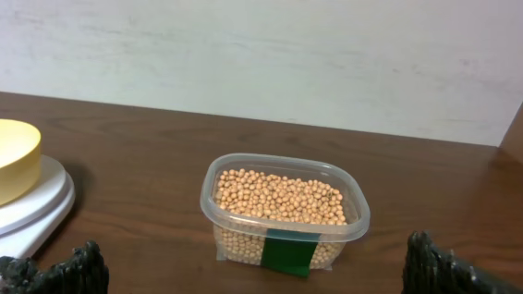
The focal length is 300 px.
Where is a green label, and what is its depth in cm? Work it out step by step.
Pixel: (286, 255)
Edge pixels: (265, 245), (313, 256)
Size in pixels = √((313 - 265)² + (256 - 245)²) = 49 px
Actual size ≈ 4.5 cm
Distance from the camera = focal length · actual size / size in pixels = 300 · 4.5 / 49 = 27.6 cm
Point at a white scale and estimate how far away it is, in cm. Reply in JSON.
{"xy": [7, 230], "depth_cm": 26.5}
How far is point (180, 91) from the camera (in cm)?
59.2
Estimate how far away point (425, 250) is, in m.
0.082
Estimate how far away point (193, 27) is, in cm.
53.2
